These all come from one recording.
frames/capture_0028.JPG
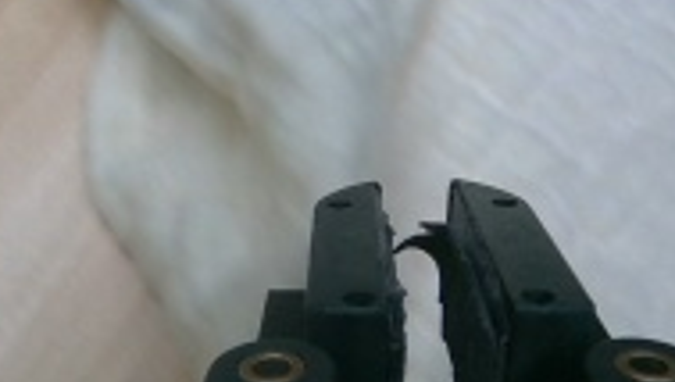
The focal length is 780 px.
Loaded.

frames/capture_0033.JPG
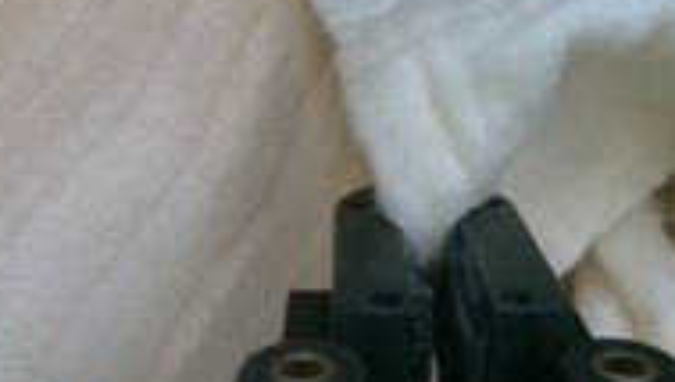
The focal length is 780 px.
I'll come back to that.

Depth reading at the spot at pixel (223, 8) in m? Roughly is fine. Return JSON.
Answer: {"answer_m": 0.14}
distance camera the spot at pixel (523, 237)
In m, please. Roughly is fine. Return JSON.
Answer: {"answer_m": 0.09}
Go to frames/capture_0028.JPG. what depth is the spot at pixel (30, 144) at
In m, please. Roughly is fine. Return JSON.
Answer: {"answer_m": 0.15}
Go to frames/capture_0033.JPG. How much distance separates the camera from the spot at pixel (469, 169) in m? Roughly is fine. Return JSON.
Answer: {"answer_m": 0.10}
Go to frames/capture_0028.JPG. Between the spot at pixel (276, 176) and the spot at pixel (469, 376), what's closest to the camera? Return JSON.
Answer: {"answer": "spot at pixel (469, 376)"}
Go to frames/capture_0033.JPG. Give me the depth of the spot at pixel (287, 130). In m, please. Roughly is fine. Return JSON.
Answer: {"answer_m": 0.13}
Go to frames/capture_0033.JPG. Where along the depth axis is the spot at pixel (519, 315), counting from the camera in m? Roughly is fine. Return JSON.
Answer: {"answer_m": 0.08}
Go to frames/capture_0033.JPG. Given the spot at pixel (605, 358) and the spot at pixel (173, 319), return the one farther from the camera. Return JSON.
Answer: {"answer": "spot at pixel (173, 319)"}
